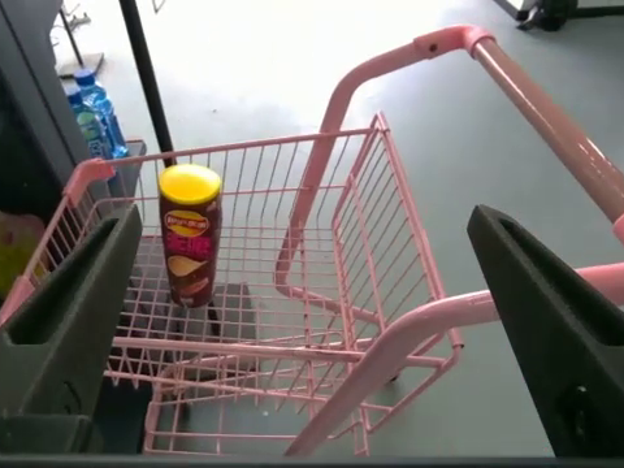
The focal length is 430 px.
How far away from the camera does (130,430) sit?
0.79m

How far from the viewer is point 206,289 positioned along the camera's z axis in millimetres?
504

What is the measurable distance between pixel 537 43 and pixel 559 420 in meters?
2.56

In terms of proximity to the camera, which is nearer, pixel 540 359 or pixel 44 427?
pixel 44 427

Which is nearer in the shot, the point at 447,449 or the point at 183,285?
the point at 183,285

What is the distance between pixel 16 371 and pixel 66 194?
50.2 cm

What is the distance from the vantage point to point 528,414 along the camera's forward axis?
980 millimetres

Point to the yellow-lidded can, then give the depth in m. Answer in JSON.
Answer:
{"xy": [191, 234], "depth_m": 0.443}

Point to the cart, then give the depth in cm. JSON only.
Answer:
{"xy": [564, 138], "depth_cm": 34.3}

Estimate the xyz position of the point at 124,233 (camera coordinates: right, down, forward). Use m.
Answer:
(-0.049, 0.000, 0.108)

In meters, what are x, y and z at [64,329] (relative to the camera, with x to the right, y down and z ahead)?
(-0.045, 0.018, 0.074)

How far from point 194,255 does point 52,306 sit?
0.39 metres

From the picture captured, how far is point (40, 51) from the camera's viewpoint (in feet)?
1.58

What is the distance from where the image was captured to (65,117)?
21.01 inches

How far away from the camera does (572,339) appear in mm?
81

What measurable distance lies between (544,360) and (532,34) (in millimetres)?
2616

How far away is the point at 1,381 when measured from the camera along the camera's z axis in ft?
0.20

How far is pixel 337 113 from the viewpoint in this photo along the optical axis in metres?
0.54

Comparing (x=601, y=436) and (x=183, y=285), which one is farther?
(x=183, y=285)
